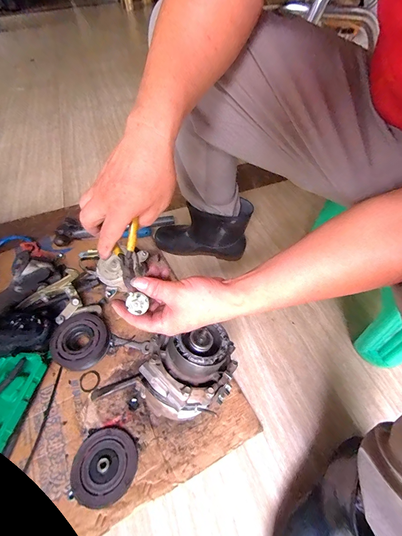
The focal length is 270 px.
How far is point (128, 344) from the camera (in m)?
0.567
